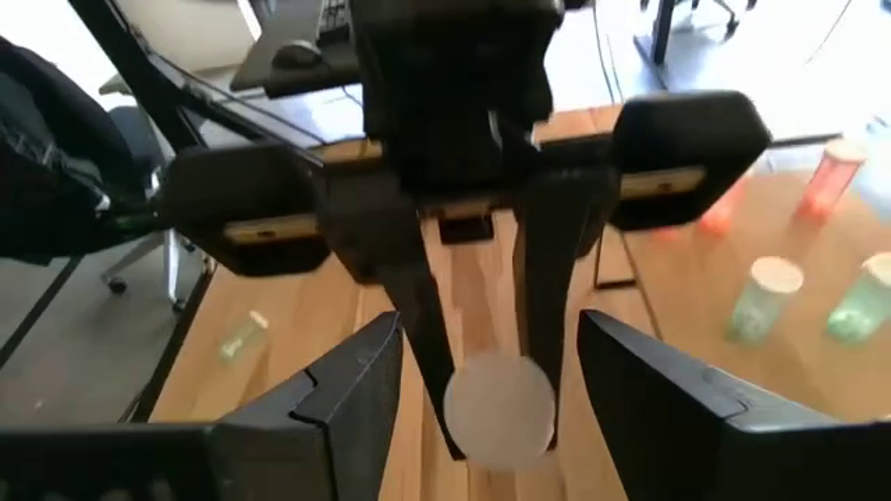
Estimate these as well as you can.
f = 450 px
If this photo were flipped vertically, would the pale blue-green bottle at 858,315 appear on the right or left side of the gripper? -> right
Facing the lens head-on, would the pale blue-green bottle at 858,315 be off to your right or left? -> left
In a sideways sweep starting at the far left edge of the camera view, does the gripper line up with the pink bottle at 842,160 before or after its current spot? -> after
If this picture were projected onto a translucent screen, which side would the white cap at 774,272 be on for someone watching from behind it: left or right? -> left
